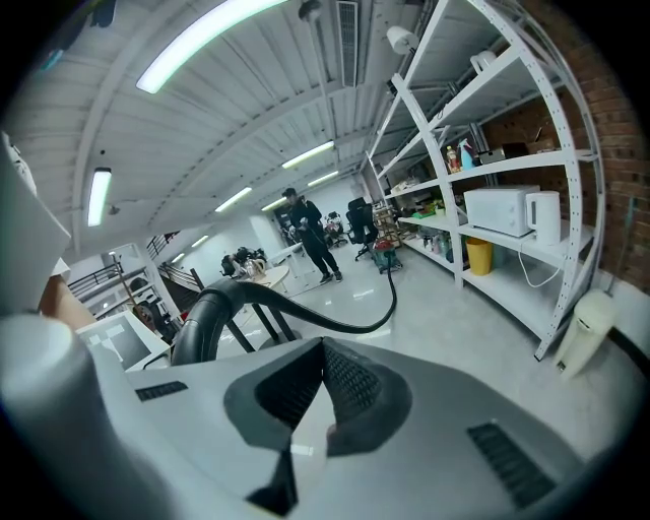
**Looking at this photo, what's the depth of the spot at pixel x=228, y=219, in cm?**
520.1 centimeters

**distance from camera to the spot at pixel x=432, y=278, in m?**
1.600 meters

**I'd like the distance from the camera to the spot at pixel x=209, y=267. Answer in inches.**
211.5 inches

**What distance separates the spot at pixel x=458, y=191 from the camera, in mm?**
1455 millimeters

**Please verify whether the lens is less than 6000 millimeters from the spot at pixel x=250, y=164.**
yes

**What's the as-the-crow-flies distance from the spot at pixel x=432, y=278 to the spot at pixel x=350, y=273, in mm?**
1382 millimeters

